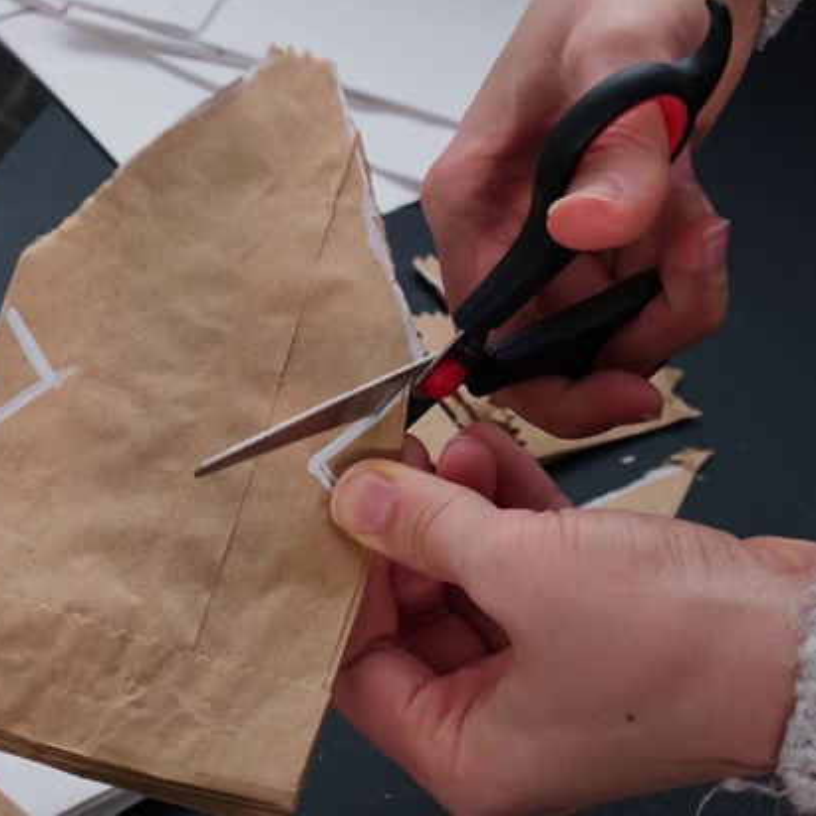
Give me the range from the camera to the metal scissor blade @ (322,415).
A. 33.7 inches B. 18.7 inches
-> B.
Roughly how long would you say the metal scissor blade @ (322,415) is?
A. 4.1 inches B. 6.0 inches C. 2.9 inches
-> C.
